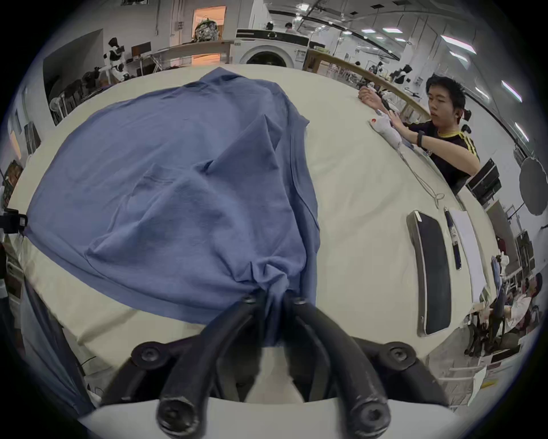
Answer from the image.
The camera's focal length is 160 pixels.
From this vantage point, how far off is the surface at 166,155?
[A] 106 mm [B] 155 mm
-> [B]
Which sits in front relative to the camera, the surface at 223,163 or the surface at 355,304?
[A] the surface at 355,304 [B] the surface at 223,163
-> [A]
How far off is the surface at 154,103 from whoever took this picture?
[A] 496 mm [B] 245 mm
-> [B]
